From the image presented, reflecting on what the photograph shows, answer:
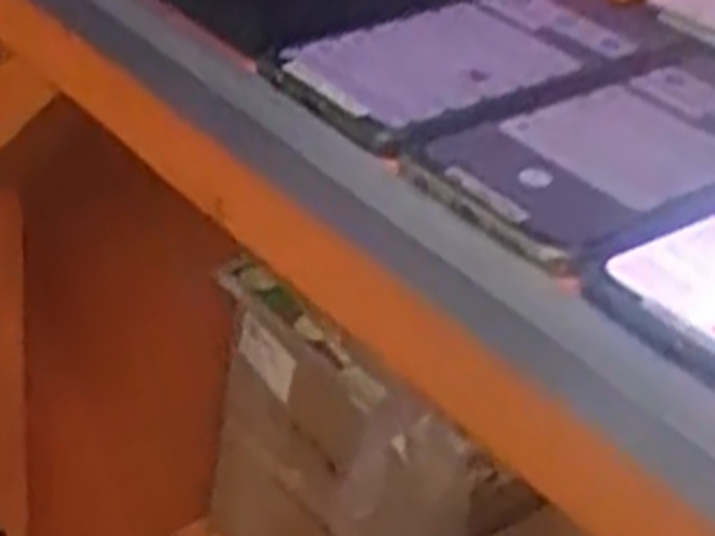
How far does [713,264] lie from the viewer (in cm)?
43.5

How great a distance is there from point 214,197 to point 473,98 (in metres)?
0.11

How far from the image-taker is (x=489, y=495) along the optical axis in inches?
32.42

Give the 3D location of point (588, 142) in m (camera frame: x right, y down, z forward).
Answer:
(0.080, -0.044, 0.488)

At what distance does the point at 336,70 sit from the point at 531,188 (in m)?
0.10

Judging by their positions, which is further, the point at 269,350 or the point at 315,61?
the point at 269,350

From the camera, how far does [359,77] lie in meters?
0.51

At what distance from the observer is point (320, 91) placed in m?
0.50

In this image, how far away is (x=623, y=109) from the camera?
51.3 cm

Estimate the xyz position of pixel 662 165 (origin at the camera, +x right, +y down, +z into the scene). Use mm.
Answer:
(104, -35, 481)

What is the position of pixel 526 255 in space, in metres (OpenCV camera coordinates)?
(0.052, -0.004, 0.435)

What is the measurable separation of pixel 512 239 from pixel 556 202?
2.3cm

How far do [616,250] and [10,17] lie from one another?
12.44 inches

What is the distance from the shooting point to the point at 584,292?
42.4 cm

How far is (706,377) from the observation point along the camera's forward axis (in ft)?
1.30

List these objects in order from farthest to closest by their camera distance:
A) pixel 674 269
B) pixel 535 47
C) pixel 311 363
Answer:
pixel 311 363
pixel 535 47
pixel 674 269

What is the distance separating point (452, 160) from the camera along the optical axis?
0.47m

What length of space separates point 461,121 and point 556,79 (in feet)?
0.20

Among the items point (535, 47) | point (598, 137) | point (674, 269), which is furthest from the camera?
point (535, 47)

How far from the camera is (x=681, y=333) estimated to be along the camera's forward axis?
408 mm

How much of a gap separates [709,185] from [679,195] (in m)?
0.01

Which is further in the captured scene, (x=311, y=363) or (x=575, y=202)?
(x=311, y=363)

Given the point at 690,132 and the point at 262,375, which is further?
the point at 262,375
